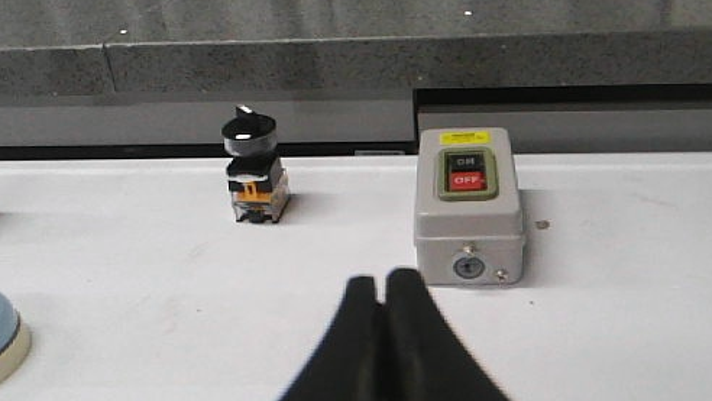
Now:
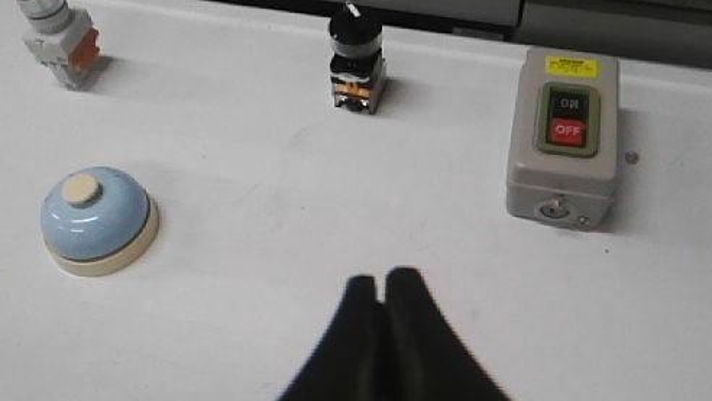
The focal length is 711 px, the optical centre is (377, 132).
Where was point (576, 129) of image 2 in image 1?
[475, 178]
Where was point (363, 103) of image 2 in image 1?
[266, 212]
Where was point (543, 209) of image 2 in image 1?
[457, 266]
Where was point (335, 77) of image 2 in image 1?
[232, 181]
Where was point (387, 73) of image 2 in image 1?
[289, 188]
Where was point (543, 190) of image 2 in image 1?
[452, 240]
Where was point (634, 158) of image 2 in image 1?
[544, 225]
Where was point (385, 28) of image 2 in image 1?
[287, 156]
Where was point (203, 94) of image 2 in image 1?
[94, 230]
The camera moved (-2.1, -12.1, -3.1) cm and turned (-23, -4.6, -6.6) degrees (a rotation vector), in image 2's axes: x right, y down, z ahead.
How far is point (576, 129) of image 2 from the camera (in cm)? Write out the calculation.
Match in image 1: (475, 178)
Lens distortion: small
Corrected for the turn = (475, 178) rotated by (23, 4.6, 6.6) degrees = (553, -102)
Shift in y = -102 − 129 = -231 px
Pixels from centre = -102 − 132 = -234 px
Depth = (focal length × move down − pixels from centre × move ahead) ÷ shift = (711 × (-12.1) − (-234) × (-3.1)) ÷ (-231) = (-8603.1 − 725.4) ÷ (-231) = -9328.5 ÷ (-231) = 40.4 cm
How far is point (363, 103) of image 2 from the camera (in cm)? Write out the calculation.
Match in image 1: (266, 212)
Lens distortion: small
Corrected for the turn = (266, 212) rotated by (23, 4.6, 6.6) degrees = (330, -89)
Shift in y = -89 − 103 = -192 px
Pixels from centre = -89 − 132 = -221 px
Depth = (focal length × move down − pixels from centre × move ahead) ÷ shift = (711 × (-12.1) − (-221) × (-3.1)) ÷ (-192) = (-8603.1 − 685.1) ÷ (-192) = -9288.2 ÷ (-192) = 48.4 cm
